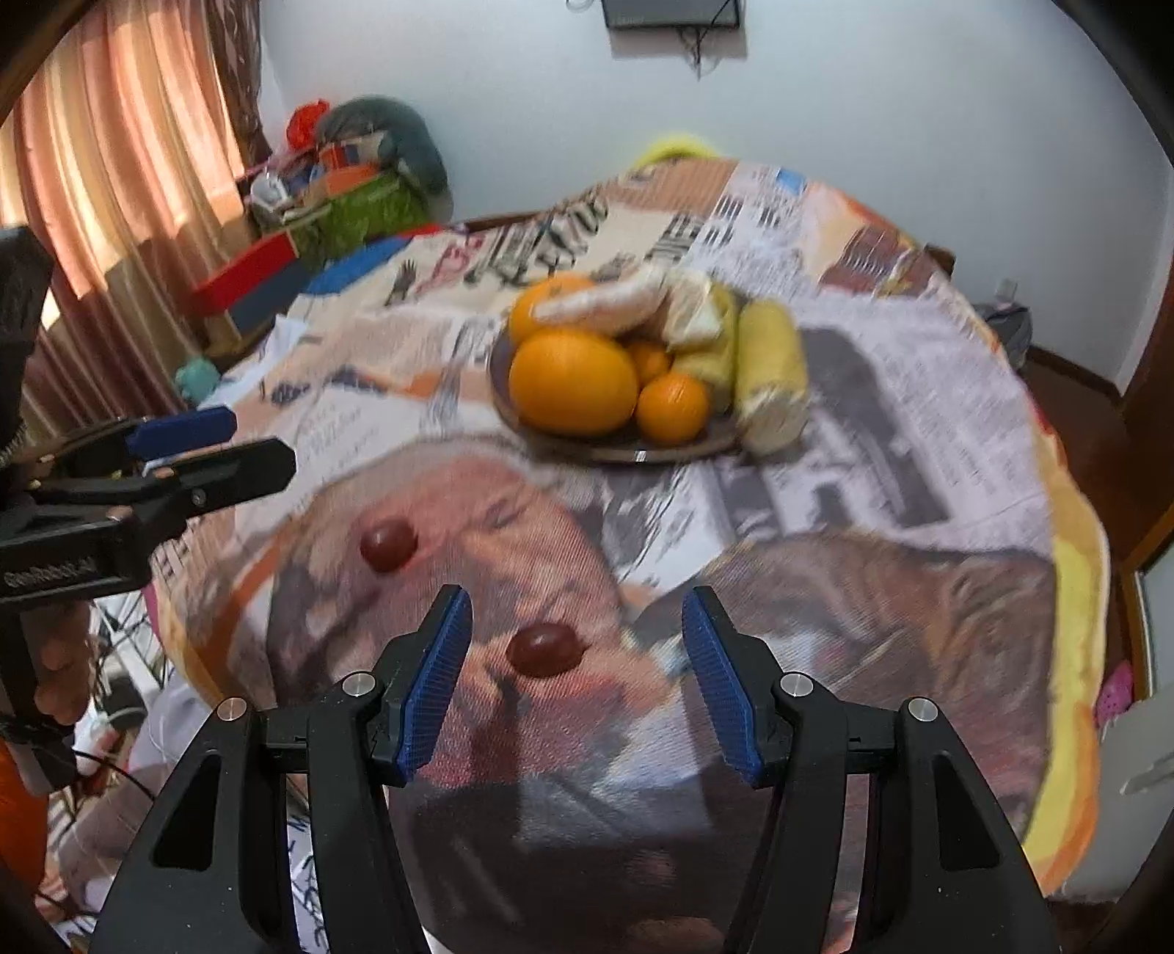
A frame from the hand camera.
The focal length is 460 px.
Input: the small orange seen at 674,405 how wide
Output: 3.4 centimeters
